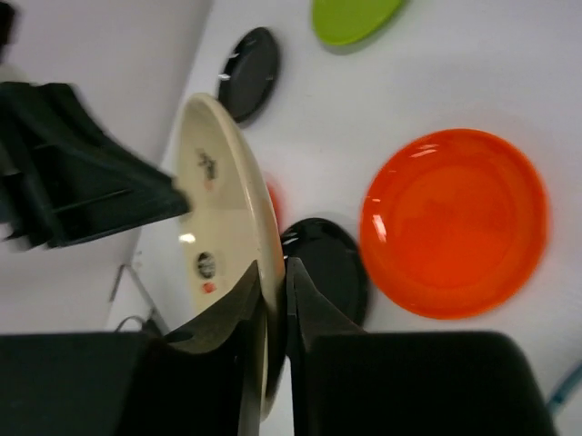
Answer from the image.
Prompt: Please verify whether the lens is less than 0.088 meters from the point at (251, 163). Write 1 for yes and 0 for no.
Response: 0

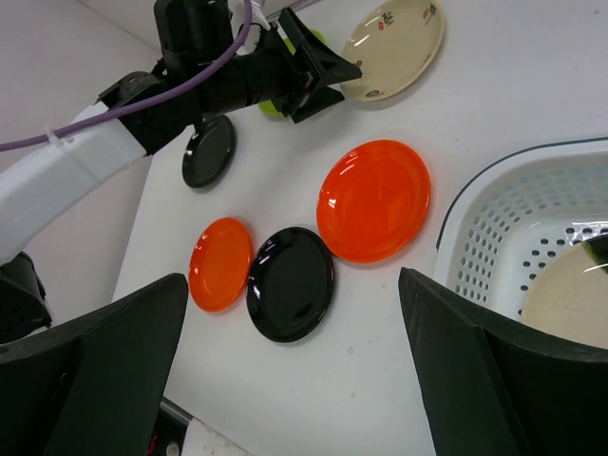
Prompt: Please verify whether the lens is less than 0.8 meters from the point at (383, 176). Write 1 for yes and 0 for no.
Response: 1

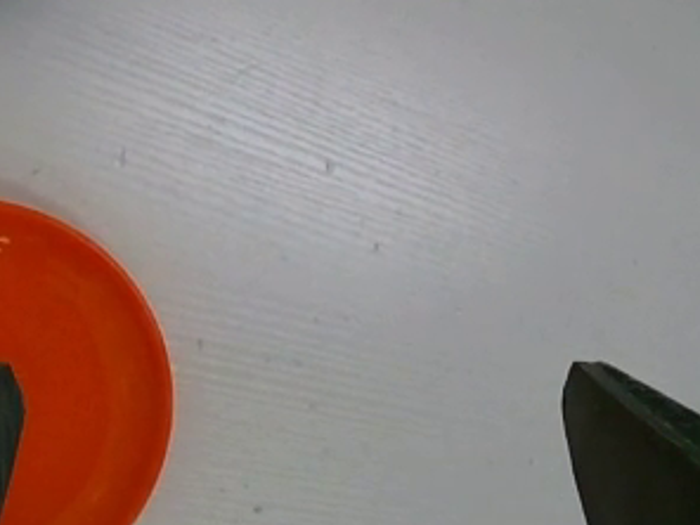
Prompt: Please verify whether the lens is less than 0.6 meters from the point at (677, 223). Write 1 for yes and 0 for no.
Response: 1

